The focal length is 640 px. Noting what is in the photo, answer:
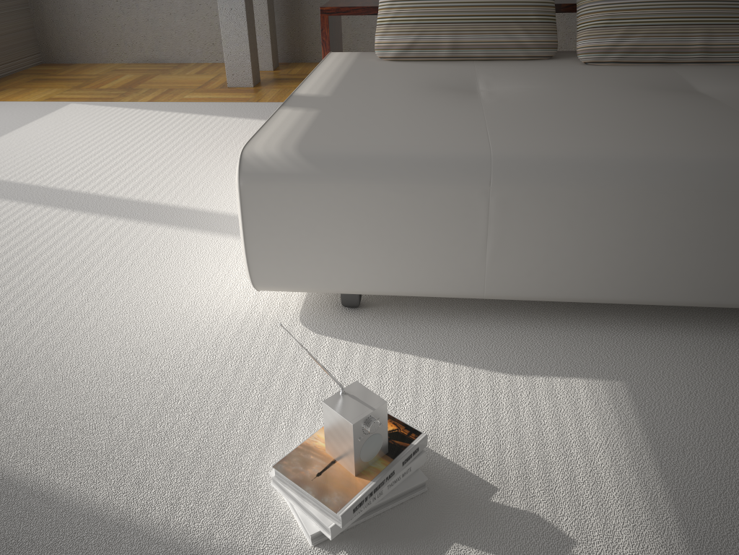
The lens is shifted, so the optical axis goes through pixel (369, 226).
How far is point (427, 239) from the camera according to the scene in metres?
1.73

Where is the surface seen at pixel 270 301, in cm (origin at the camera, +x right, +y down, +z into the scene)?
(-31, 24, 200)

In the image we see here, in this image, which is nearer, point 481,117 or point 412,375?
point 412,375

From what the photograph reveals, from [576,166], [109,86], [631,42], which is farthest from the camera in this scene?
[109,86]

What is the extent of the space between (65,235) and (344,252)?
1319 millimetres

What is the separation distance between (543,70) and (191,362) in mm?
1747

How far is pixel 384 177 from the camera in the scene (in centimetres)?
167

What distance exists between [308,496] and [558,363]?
0.79 meters

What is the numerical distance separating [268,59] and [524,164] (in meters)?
3.99

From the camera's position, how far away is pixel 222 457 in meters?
1.42

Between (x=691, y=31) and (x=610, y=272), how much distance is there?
1.36 meters

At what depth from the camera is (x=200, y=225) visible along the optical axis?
2.54 meters

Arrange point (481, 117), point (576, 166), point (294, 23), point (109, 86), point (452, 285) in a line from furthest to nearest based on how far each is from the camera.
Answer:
point (294, 23), point (109, 86), point (481, 117), point (452, 285), point (576, 166)

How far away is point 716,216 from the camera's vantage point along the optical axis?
63.4 inches

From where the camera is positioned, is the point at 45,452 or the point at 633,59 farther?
the point at 633,59

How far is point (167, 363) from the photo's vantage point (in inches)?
68.1

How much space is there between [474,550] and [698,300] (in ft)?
3.14

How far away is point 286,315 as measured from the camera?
1.93m

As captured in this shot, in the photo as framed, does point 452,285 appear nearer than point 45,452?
No

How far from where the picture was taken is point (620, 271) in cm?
170

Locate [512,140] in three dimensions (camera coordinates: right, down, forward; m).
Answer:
(0.39, -0.23, 1.74)

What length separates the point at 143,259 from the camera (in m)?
2.29

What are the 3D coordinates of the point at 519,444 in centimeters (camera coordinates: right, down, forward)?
(34, 49, 143)
